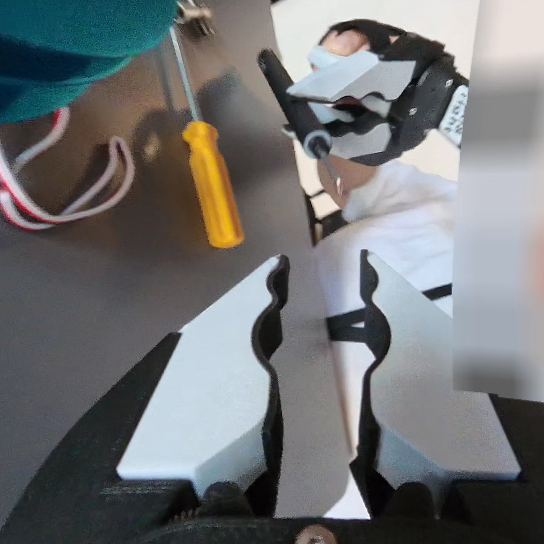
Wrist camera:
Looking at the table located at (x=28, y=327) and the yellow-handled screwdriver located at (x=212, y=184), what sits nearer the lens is the table.
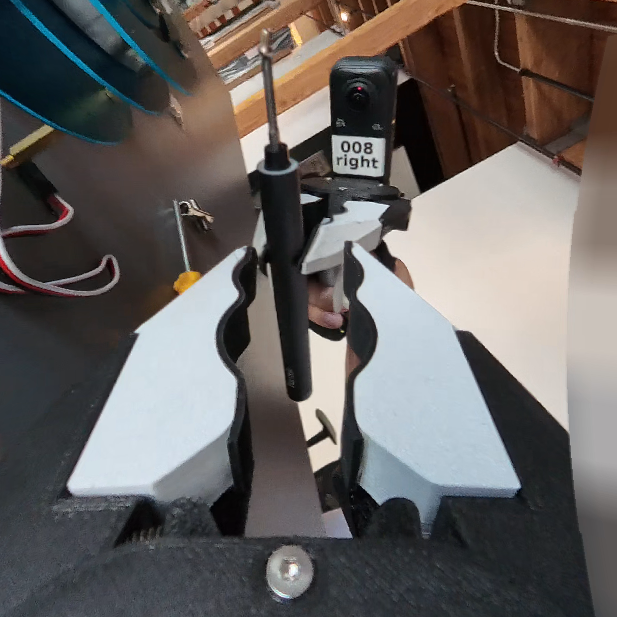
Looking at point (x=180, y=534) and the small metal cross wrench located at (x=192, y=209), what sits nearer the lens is point (x=180, y=534).
